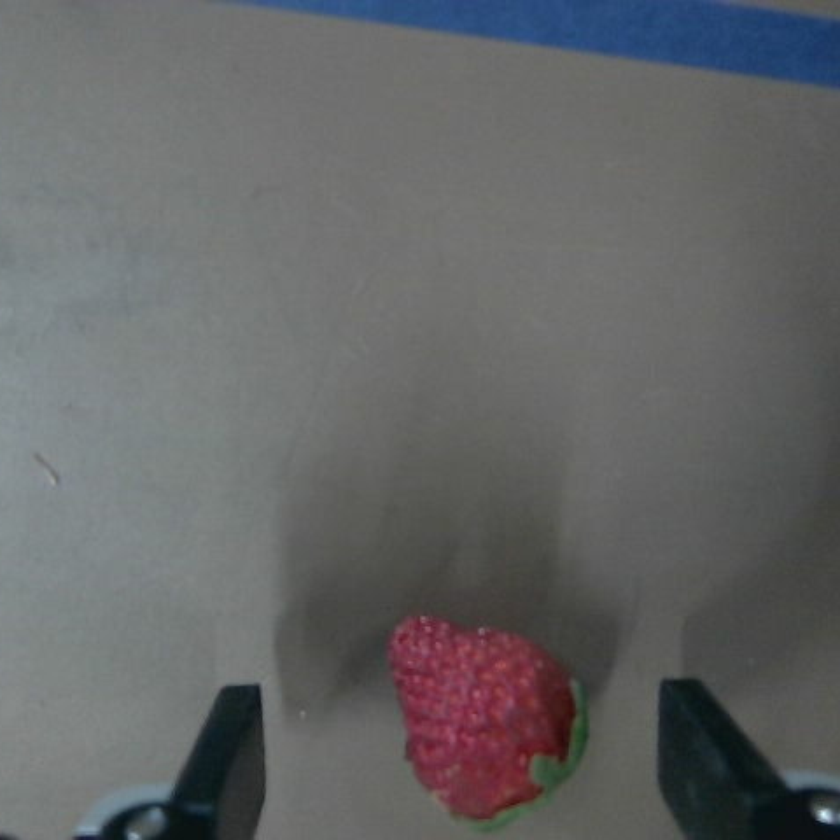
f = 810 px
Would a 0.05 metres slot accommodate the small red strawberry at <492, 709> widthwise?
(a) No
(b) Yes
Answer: (b)
